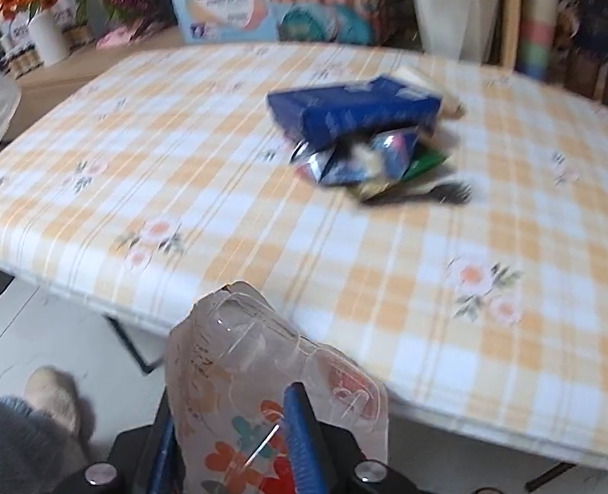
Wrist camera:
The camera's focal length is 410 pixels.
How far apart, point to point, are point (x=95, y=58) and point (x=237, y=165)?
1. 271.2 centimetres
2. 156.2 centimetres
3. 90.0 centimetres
3.
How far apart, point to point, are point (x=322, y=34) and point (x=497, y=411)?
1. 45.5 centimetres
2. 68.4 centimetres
2.
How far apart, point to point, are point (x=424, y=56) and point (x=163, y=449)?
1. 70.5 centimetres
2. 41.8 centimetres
1.
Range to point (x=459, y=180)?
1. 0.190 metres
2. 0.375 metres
2.
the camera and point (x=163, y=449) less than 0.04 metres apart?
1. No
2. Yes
1.
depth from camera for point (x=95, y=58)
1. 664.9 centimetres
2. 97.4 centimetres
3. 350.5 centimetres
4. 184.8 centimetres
2.
